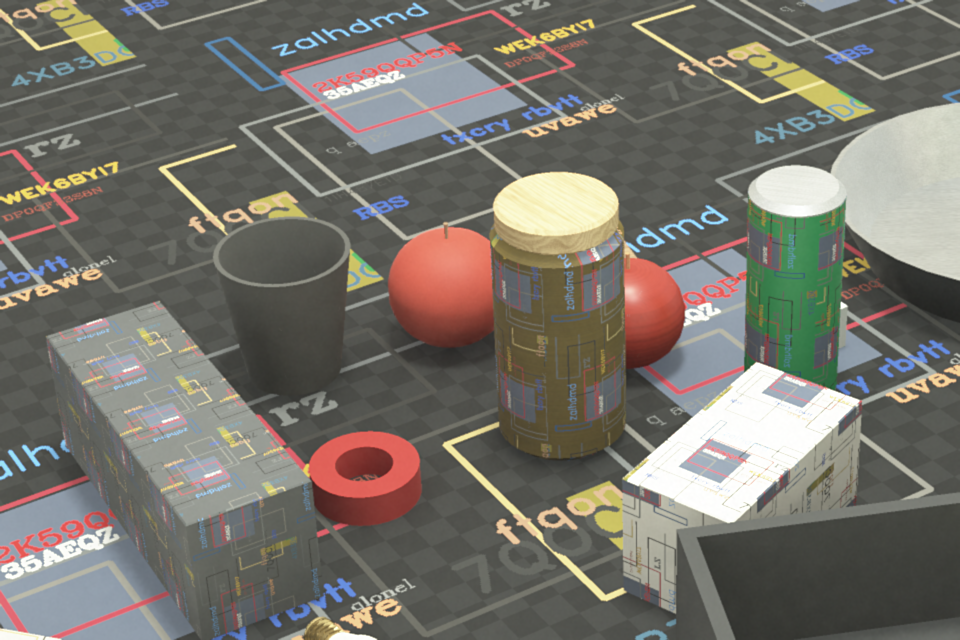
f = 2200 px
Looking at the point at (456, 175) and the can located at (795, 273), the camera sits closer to the can located at (795, 273).
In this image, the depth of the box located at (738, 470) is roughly 1.08 metres.
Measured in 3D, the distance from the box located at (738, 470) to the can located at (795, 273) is 0.16 metres.
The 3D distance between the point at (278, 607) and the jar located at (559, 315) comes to 0.21 metres.
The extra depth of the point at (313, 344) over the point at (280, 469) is 0.17 metres.
